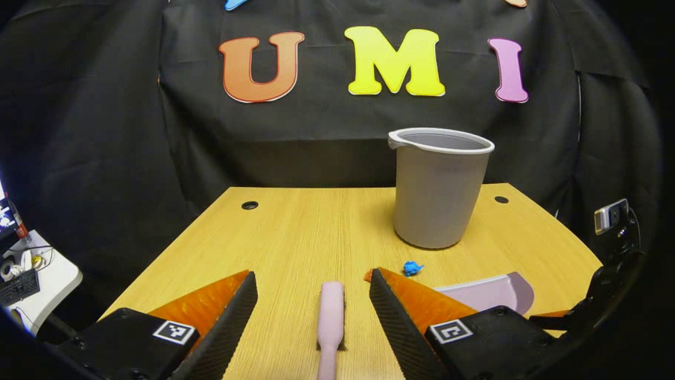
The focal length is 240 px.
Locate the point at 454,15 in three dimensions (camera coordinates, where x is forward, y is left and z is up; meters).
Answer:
(0.597, -0.479, 0.752)

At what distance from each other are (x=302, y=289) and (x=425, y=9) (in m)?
1.079

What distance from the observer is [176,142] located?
2.196 ft

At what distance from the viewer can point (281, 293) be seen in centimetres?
35.5

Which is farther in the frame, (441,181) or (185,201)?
(185,201)

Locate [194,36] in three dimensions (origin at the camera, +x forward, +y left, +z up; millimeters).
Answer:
(574, 508, 627)

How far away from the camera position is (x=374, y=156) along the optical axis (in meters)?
0.732

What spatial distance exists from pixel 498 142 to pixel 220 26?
116.1 cm

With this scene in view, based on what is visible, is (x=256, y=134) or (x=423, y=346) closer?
(x=423, y=346)

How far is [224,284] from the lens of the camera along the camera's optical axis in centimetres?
11.8

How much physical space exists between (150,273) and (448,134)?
0.698 m

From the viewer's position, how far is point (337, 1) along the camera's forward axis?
2.006 feet

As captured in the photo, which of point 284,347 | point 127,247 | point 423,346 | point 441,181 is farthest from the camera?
point 127,247

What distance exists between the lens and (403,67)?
2.276ft

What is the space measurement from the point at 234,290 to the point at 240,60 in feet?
2.715

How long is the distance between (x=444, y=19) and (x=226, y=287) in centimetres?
105.9

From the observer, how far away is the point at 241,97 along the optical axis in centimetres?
68.2

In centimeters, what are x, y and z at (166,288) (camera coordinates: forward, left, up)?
(31.9, 30.7, -21.5)

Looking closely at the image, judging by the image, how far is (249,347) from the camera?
246 mm

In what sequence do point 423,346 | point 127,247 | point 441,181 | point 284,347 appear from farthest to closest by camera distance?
point 127,247 > point 441,181 > point 284,347 > point 423,346

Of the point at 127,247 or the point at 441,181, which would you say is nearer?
the point at 441,181

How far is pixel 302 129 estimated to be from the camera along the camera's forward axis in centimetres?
71.0

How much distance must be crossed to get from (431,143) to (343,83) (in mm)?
399
